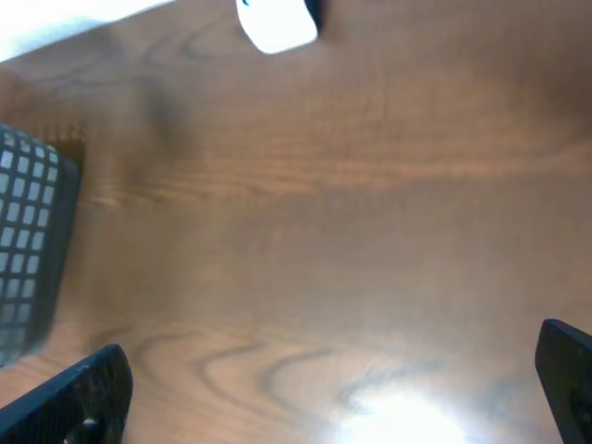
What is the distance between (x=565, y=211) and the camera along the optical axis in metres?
0.347

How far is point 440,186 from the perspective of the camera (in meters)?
0.406

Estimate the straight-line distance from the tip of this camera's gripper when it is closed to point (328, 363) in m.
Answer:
0.353

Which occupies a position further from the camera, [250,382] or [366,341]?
[250,382]

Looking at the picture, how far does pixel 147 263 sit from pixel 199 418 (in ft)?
0.732

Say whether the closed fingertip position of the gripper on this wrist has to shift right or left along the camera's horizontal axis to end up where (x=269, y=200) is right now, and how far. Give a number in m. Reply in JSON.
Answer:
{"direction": "left", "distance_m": 0.038}

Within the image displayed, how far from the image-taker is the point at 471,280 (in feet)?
1.226

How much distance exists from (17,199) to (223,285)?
339 mm

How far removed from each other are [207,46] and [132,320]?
0.419 m

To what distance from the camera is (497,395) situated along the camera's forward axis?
13.57 inches

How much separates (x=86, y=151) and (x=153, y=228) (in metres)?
0.233

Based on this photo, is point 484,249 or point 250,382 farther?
point 250,382

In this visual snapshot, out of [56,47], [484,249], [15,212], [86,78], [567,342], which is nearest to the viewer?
[567,342]

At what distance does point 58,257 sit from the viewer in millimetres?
661

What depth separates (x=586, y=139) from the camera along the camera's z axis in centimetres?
34.9

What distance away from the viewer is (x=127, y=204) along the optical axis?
630mm

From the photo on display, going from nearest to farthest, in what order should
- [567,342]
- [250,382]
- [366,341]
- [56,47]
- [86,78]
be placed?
[567,342] → [366,341] → [250,382] → [86,78] → [56,47]

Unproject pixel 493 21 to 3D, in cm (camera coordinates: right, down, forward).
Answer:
(21.2, -21.5, 41.2)

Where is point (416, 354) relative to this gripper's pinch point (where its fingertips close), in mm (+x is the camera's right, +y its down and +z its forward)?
(113, 95, 290)

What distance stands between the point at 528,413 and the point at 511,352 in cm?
5.1

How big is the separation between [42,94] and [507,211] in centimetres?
86.9

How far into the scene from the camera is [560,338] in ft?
0.266

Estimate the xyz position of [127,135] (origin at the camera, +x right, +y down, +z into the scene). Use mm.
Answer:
(-272, -141, 663)

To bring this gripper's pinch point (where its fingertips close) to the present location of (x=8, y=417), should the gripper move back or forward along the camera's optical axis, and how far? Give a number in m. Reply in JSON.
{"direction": "back", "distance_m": 0.029}

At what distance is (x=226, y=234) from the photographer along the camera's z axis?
52.7 cm

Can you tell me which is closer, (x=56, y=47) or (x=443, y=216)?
(x=443, y=216)

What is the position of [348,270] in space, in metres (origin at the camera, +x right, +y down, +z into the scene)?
(0.058, 0.053, 0.436)
